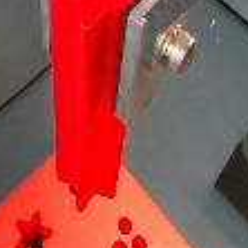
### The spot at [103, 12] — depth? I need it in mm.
121 millimeters

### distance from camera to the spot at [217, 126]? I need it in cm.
50.5 centimeters

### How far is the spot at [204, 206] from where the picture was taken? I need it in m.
0.445 meters

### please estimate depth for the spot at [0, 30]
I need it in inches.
17.4 inches

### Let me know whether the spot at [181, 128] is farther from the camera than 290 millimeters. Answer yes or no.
yes

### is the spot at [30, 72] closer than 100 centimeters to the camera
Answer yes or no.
yes

